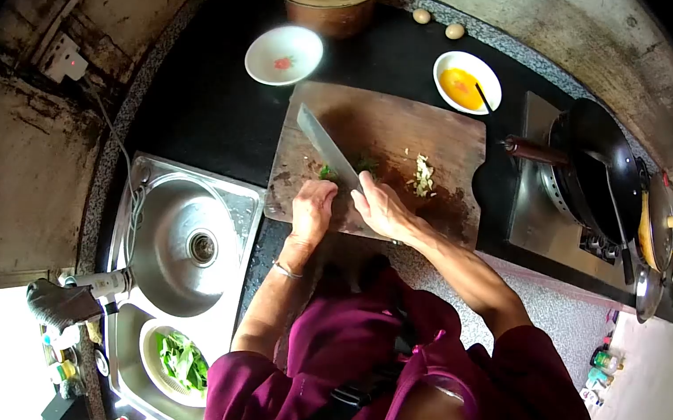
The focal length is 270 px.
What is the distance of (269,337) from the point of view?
1.257 ft

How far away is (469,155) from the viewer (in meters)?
0.507

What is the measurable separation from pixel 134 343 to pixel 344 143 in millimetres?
863

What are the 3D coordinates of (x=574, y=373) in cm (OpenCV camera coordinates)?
(187.7, 129.3, 120.2)

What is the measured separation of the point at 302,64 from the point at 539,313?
6.042 feet

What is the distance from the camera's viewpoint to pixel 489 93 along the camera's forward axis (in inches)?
20.57

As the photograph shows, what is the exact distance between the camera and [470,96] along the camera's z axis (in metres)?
0.529

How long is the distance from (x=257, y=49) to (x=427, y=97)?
16.97 inches

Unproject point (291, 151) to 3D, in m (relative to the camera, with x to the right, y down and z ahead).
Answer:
(-0.089, -0.113, 0.514)

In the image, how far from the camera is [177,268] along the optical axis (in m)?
0.706

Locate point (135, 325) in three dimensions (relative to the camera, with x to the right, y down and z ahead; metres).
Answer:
(-0.637, 0.345, 0.615)

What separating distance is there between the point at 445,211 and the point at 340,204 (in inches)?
8.09

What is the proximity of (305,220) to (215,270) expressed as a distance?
0.418m

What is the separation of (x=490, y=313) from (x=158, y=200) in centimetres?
85.6

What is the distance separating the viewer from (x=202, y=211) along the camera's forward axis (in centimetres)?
71.3

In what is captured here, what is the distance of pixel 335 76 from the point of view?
1.847 feet

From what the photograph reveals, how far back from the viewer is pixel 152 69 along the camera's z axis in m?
0.564

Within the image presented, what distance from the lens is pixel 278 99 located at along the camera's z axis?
67.0 centimetres
